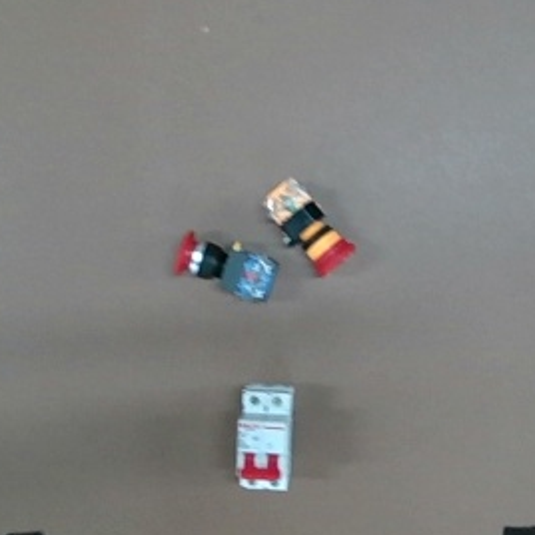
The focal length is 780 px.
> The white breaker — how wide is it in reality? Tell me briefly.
About 1.6 inches.
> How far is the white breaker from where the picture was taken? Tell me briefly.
22.6 inches from the camera.
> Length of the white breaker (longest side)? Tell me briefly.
3.0 inches, roughly.
